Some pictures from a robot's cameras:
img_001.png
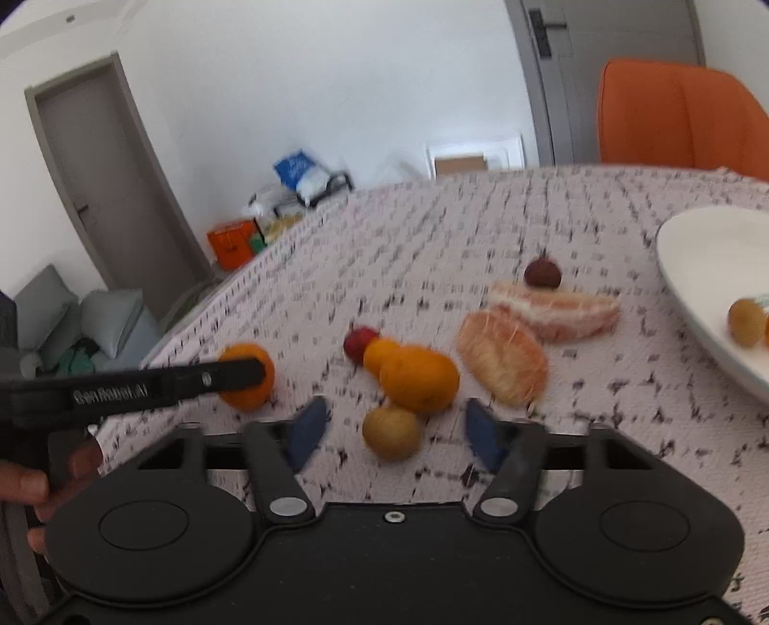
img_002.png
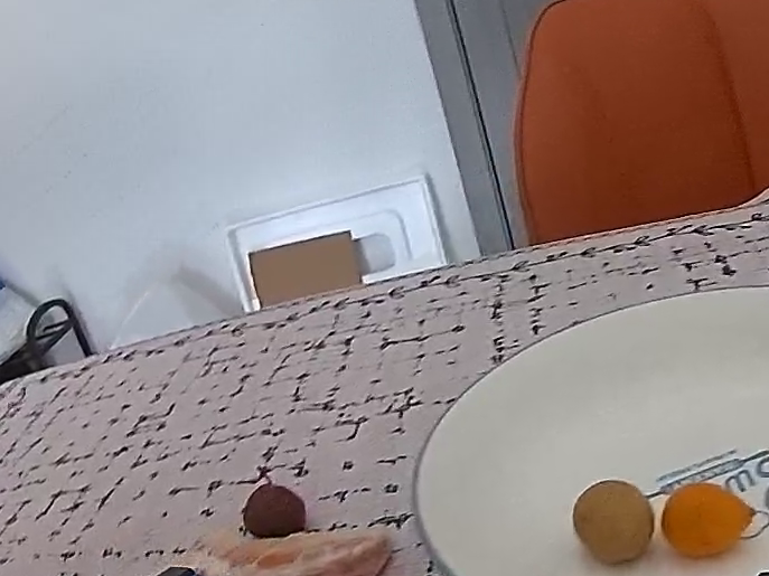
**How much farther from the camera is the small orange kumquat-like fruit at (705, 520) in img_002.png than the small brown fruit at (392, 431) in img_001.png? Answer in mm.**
95 mm

